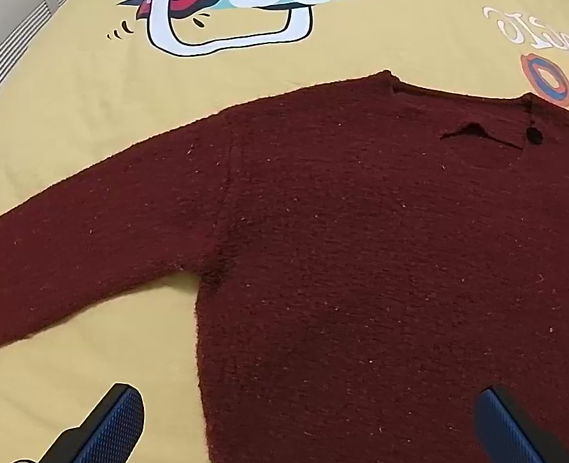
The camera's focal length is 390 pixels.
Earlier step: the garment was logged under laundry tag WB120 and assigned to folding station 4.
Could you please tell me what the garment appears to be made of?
Fuzzy knitted fabric, possibly wool
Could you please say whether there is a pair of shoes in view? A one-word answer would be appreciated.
No
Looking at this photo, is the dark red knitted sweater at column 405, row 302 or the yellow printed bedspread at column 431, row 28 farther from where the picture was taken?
the yellow printed bedspread
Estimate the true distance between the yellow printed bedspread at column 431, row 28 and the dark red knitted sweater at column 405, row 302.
458 mm
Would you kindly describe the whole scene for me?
A dark red long-sleeved sweater is laid out on a yellow fabric surface with colourful cartoon-style prints. One sleeve stretches out to the left, and the neckline with a dark button is near the upper right. Two dark blue gripper fingers are visible at the bottom of the view.
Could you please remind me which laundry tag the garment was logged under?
WB120
